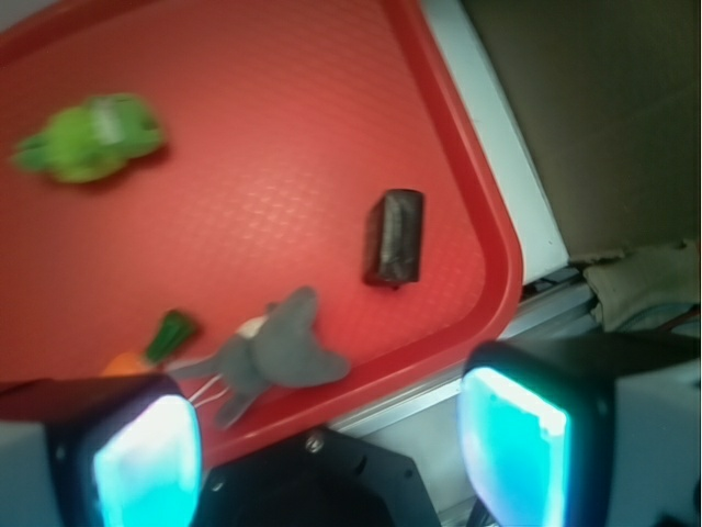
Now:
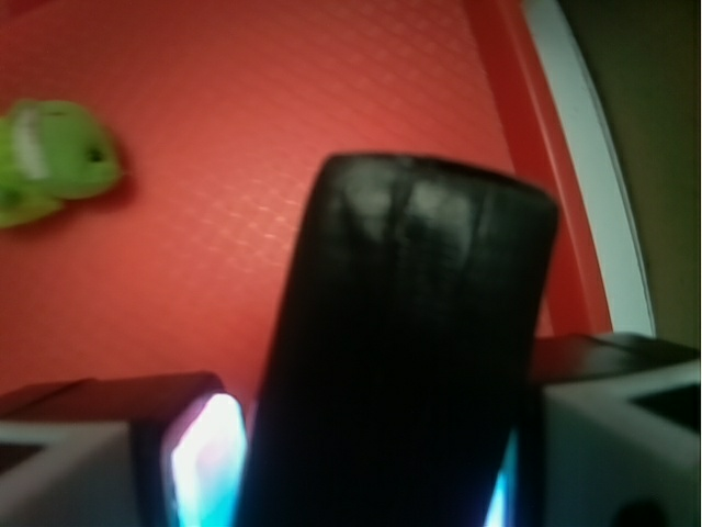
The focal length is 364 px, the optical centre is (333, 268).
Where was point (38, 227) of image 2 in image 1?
[105, 183]
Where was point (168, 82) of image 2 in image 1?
[185, 78]
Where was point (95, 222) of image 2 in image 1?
[146, 176]
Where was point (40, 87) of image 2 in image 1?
[93, 88]
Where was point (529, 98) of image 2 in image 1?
[429, 64]
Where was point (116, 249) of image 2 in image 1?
[162, 192]
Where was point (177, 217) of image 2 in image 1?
[201, 167]
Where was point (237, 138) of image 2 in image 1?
[236, 112]
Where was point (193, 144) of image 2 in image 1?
[207, 118]
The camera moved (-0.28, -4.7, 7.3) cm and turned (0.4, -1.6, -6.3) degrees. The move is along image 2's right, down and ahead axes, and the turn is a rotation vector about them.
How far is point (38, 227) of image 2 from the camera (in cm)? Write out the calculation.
Match in image 1: (105, 183)
Lens distortion: too large to triangulate
Estimated depth ≈ 14.1 cm
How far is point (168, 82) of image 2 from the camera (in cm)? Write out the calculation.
Match in image 1: (185, 78)
Lens distortion: too large to triangulate
Estimated depth ≈ 14.8 cm
